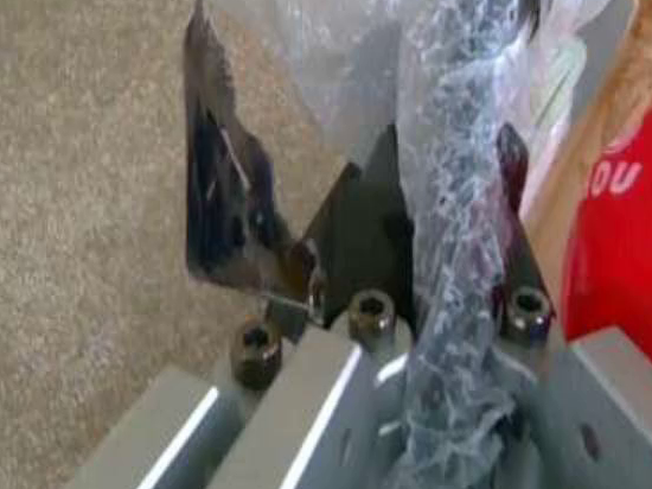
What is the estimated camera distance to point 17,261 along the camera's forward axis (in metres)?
0.373

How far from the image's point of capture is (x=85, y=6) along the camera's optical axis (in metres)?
0.432

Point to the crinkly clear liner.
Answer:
[455, 102]

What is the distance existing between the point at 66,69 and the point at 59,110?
0.026 meters

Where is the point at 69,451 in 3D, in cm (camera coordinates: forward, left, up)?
(34.9, 14.6, -8.8)

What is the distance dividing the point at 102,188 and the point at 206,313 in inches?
3.76

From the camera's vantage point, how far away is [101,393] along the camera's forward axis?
0.360 meters

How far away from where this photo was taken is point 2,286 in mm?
368

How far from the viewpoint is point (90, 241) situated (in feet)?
1.259

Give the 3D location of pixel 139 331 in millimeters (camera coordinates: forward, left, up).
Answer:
(374, 115, -40)

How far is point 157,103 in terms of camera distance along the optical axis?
1.374ft

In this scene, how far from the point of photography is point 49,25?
42.2 cm

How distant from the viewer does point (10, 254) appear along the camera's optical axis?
37.3 cm
